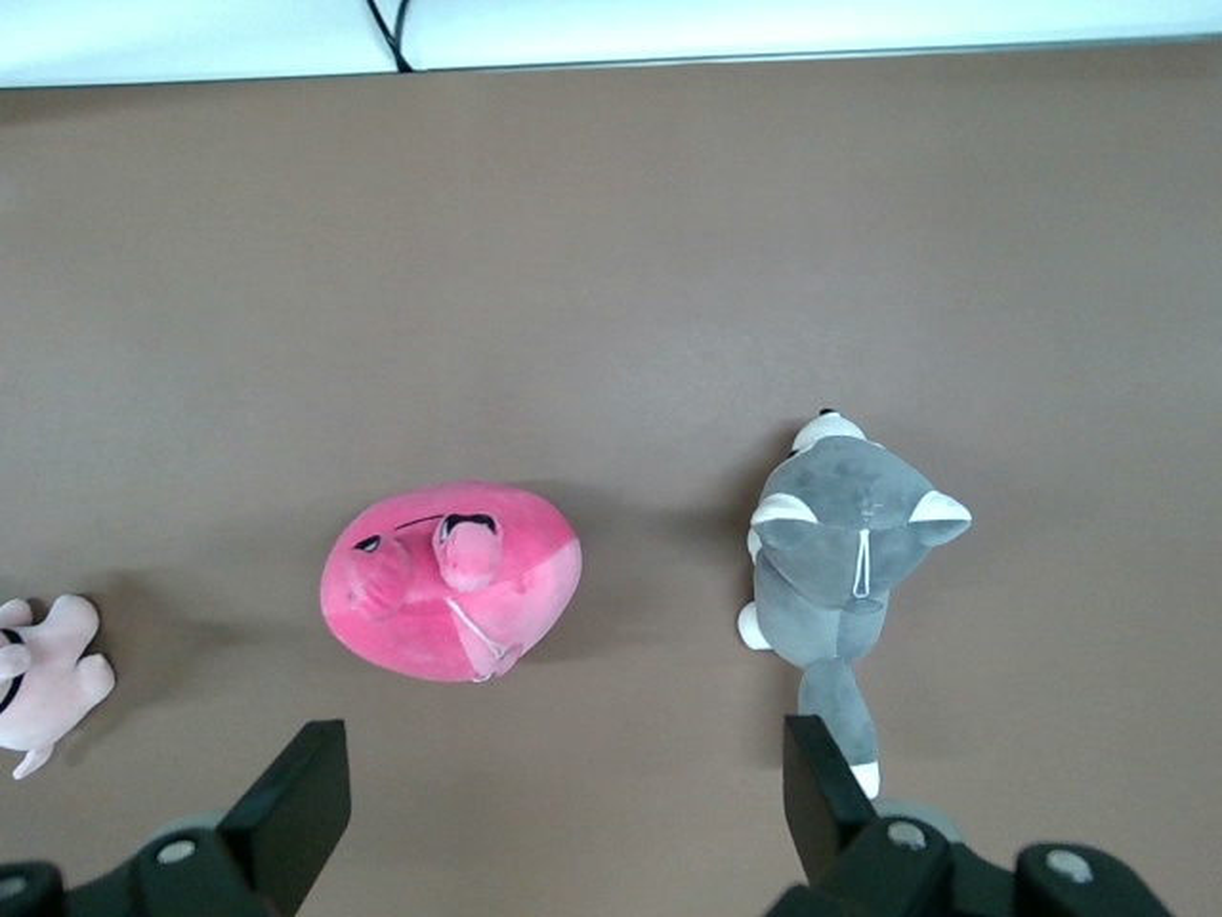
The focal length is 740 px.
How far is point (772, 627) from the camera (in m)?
0.567
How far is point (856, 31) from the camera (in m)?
0.594
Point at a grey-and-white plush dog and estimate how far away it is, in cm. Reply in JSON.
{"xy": [850, 545], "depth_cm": 46.8}
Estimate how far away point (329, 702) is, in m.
0.635
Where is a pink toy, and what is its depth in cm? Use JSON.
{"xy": [451, 583], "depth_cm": 45.4}
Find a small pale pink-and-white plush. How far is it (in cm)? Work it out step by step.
Location: (44, 681)
Edge pixels: (58, 597), (58, 742)
Span in pixels = 742 − 597 = 145 px
Real span ≈ 11.8 cm
Distance from the camera = focal length × real span ÷ span in pixels = 740 × 11.8 ÷ 145 = 60.2 cm
